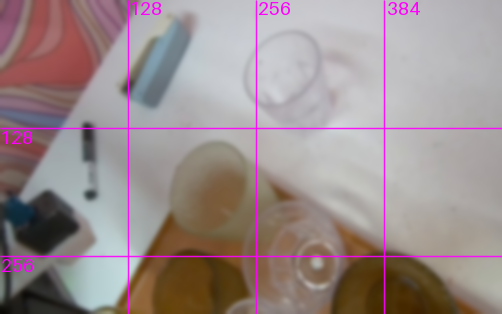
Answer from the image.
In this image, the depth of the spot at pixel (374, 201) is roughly 297mm.
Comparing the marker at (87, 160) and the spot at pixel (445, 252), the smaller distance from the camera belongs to the spot at pixel (445, 252).
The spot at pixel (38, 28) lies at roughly 601mm from the camera.
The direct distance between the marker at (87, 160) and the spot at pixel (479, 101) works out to 567mm.
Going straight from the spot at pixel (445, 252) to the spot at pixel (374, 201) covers 77mm.
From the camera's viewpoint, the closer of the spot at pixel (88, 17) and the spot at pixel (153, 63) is the spot at pixel (153, 63).
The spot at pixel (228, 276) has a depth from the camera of 287mm.
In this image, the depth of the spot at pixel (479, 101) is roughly 280mm.
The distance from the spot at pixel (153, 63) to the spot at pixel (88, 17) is 265mm.
